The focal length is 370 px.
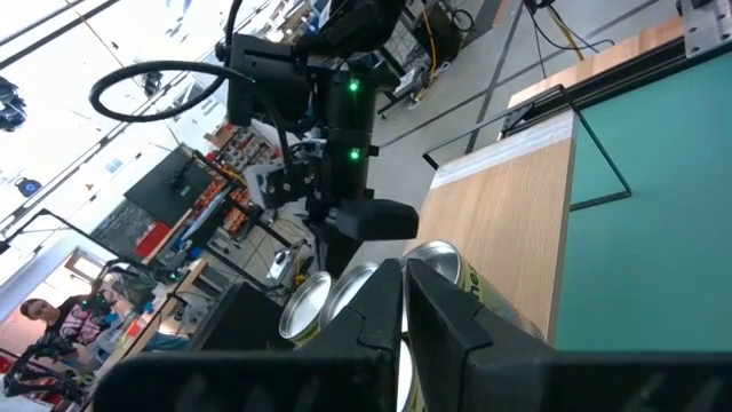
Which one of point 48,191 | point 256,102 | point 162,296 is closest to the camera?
point 256,102

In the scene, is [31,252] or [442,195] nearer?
[442,195]

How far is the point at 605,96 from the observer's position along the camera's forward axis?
59.0cm

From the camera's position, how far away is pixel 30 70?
11.237 ft

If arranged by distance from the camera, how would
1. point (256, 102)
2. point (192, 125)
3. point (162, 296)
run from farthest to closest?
point (192, 125) > point (162, 296) > point (256, 102)

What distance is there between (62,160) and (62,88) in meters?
0.704

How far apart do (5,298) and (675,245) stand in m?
4.344

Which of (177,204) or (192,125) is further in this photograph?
(192,125)

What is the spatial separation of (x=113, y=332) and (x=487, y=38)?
442.9 cm

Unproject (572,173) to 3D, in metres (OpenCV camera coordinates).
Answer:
(0.193, -0.034, 0.349)

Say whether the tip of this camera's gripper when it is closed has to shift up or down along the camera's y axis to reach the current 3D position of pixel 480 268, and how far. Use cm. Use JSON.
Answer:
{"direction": "down", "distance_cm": 3.5}

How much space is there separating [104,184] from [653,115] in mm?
4609

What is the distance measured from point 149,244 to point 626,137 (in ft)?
12.317

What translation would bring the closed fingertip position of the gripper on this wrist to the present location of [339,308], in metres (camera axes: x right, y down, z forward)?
(-0.032, 0.052, 0.157)

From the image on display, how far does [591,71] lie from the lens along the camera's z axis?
663mm

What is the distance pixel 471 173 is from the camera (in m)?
0.463

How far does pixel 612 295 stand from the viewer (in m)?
0.386

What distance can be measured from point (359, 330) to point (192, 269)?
3.039 meters

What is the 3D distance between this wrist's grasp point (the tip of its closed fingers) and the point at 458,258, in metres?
0.123

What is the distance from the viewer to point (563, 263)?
0.960ft

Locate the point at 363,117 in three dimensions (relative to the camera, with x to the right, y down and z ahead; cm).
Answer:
(-0.6, -8.3, 33.3)

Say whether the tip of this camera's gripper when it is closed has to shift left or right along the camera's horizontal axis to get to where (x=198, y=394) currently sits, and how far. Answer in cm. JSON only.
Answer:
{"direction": "left", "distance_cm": 2.7}

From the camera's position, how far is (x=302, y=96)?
0.317m

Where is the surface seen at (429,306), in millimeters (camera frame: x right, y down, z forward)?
(12, 20, 76)

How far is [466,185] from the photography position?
1.491 ft

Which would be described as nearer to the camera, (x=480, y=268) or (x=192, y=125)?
(x=480, y=268)

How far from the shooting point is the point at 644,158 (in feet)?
1.531
